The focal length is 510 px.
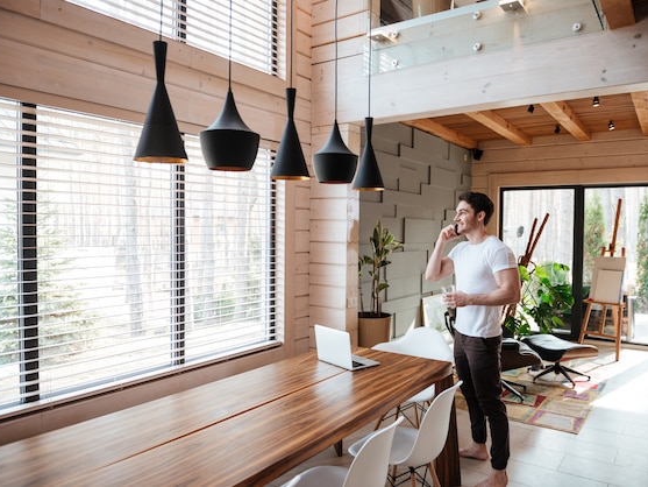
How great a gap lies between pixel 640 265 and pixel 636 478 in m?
4.04

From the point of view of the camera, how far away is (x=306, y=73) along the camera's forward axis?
13.6 feet

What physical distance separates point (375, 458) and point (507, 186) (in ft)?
20.0

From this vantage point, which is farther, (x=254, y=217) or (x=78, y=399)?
(x=254, y=217)

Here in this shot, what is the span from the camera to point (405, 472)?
2880mm

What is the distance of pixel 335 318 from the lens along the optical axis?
4.11 meters

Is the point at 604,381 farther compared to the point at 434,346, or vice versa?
the point at 604,381

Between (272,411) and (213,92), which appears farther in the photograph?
(213,92)

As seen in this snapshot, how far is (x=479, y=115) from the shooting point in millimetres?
5043

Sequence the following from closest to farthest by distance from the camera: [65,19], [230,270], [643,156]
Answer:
[65,19], [230,270], [643,156]

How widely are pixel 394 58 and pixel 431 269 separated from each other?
5.28 ft

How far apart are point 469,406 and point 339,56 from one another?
2.77 metres

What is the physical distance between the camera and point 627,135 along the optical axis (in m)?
6.14

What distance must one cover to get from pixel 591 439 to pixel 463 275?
5.61 feet

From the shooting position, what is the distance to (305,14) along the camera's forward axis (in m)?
4.12

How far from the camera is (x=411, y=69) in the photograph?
367 centimetres

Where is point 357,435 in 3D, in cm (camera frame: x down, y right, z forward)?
(137, 24, 361)

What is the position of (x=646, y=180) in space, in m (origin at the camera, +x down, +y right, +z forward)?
(-0.76, 3.86, 6.04)

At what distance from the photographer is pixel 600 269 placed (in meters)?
5.97

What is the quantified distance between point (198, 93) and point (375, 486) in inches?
100

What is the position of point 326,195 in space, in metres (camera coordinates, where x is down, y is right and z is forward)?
(-0.39, 0.02, 4.13)

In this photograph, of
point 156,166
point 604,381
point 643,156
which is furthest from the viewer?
point 643,156

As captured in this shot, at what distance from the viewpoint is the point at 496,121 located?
212 inches
